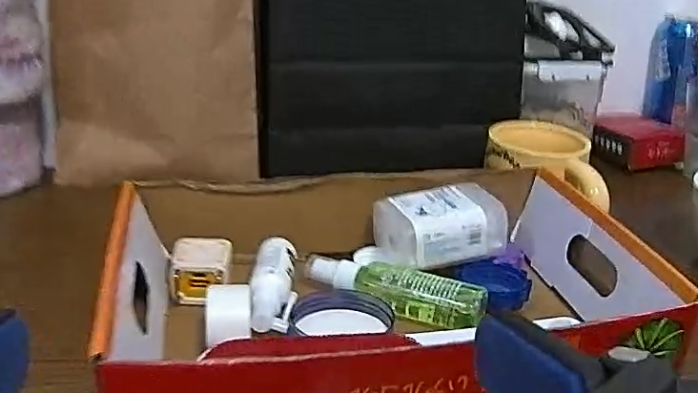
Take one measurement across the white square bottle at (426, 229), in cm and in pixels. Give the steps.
True size ≈ 10.0 cm
Opposite edges: (373, 239), (508, 215)
Size in the image = √((508 - 373)² + (239 - 215)²) = 137 px
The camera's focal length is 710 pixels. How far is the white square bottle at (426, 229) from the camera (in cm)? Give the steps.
Distance = focal length · true size / size in the image = 710 · 10.0 / 137 = 51.8 cm
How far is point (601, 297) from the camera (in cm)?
43.2
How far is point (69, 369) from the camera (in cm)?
41.0
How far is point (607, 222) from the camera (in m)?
0.445
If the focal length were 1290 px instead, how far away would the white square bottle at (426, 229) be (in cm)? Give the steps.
Distance = focal length · true size / size in the image = 1290 · 10.0 / 137 = 94.2 cm
